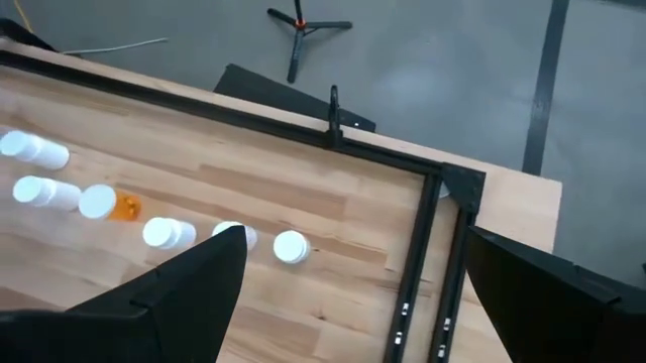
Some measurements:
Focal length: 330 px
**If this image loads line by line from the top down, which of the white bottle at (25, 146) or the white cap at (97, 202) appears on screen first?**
the white bottle

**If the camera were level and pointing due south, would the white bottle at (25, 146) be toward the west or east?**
east

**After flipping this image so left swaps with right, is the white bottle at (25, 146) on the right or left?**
right

